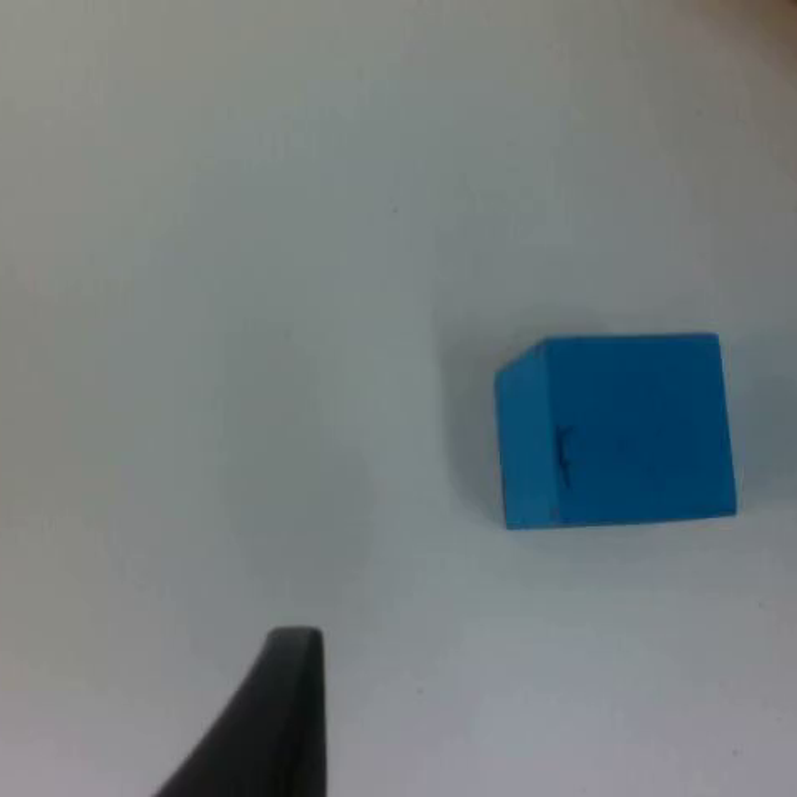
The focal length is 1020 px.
the blue cube how wide
Don't use digits.

seven centimetres

Estimate the distance from the camera to the blue cube. Don't use digits.

twenty-seven centimetres

